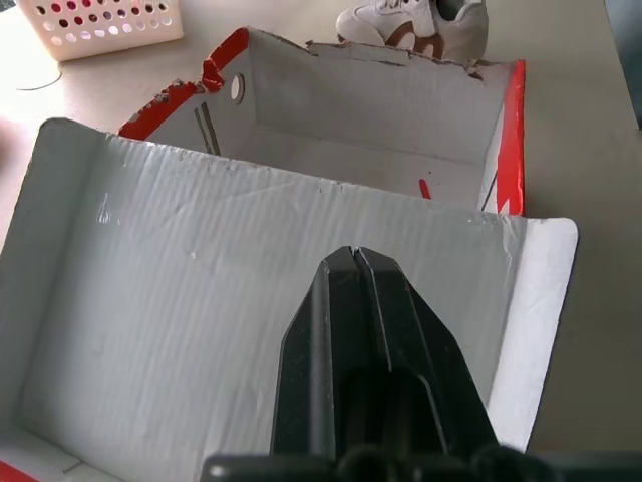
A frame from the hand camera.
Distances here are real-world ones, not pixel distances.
Could you work out the distance between point (x=59, y=408) and point (x=413, y=124)?
25.0 centimeters.
Compute the norm of the vector from point (x=201, y=395) to point (x=634, y=117).
40.5 centimeters.
how far is point (x=33, y=198) from point (x=378, y=311) in real life
13.7 centimeters.
From this vantage point, how far off is point (x=201, y=395)?
11.9 centimeters.
Which is further into the scene, point (x=33, y=198) or point (x=101, y=64)?
Point (x=101, y=64).
